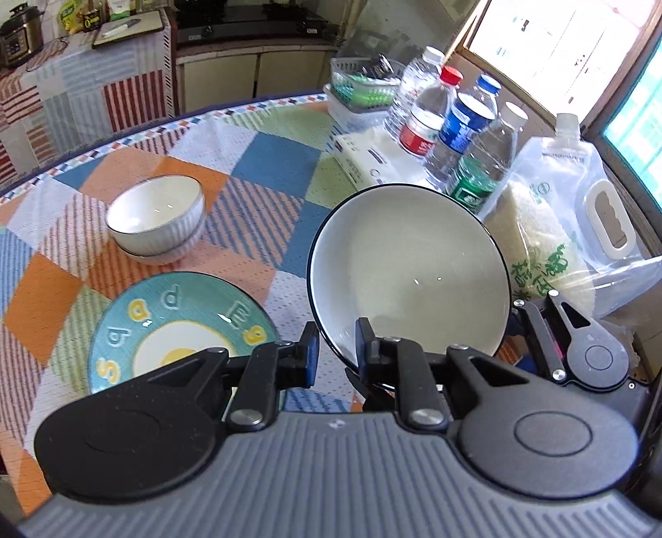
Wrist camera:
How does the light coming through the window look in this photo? The light at the window is very bright and looks washed out.
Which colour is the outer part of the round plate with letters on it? The outer part of the plate is teal.
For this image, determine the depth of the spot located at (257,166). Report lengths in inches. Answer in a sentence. Seen from the camera, the spot located at (257,166) lies at a depth of 18.3 in.
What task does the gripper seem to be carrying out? Handling a bowl
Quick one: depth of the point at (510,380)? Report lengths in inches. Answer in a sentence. The camera is separated from the point at (510,380) by 2.9 in.
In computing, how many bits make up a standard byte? Eight bits
